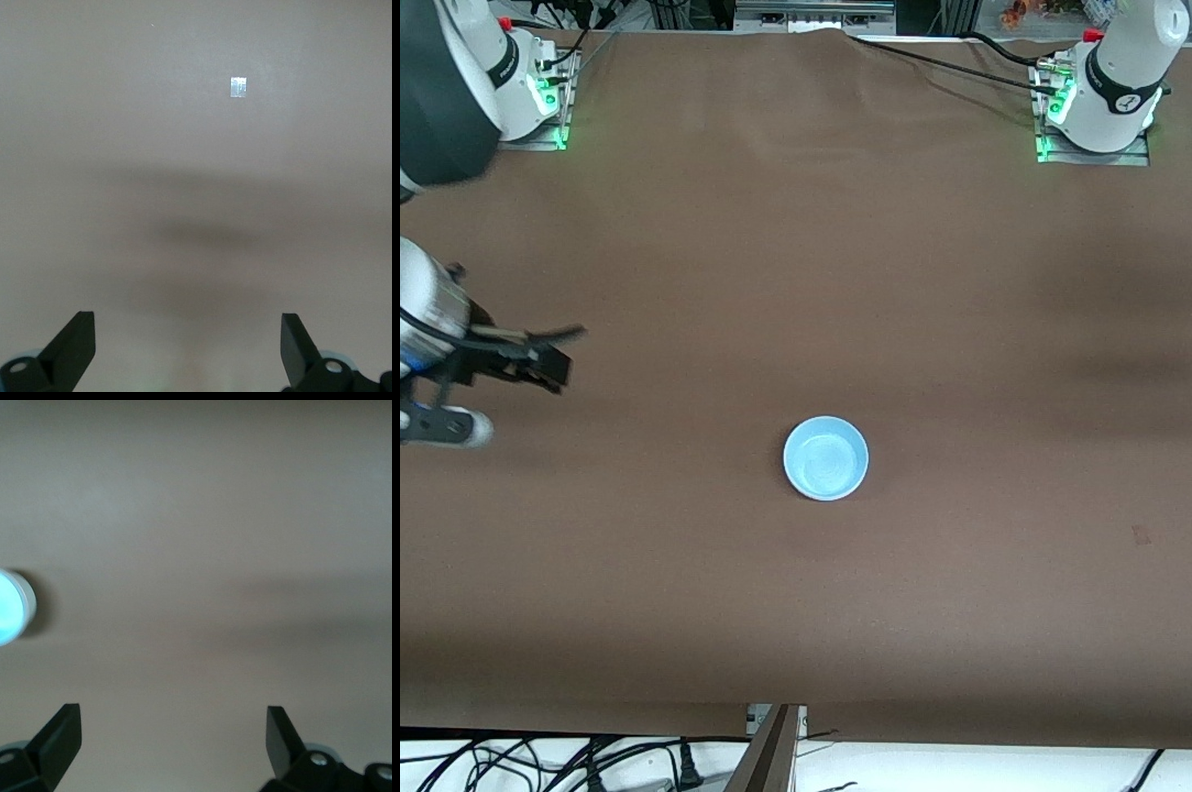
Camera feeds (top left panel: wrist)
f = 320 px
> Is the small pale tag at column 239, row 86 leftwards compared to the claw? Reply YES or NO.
NO
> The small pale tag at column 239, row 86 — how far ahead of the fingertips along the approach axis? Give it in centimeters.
35.6
